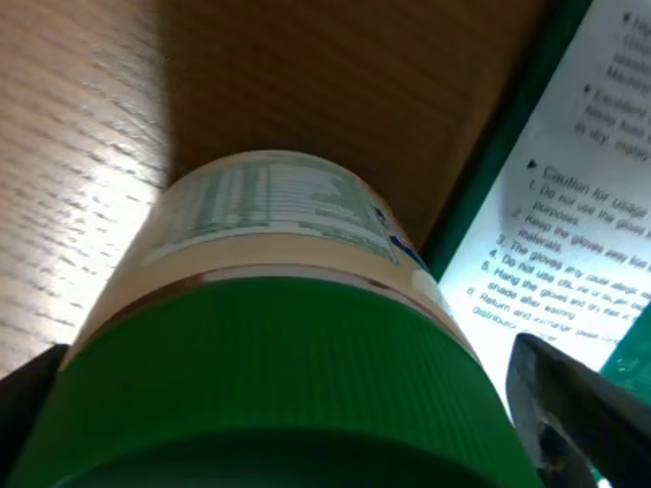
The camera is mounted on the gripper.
How much more forward travel do the fingers need to be level with the green packet? Tell me briefly. Answer: 28 millimetres more.
How far is the green-lidded jar from the fingertips, broken down into sideways, up-down and forward-back? Answer in a sentence. Answer: Head 1 millimetre to the left, 35 millimetres up and 32 millimetres back.
Would the gripper have to move left or right to meet the green packet? Tell me briefly. Answer: Right, that's it.
Along the gripper frame's vertical axis, how far is the green packet from where the gripper points? Tell me briefly. Answer: Roughly 14 millimetres up.
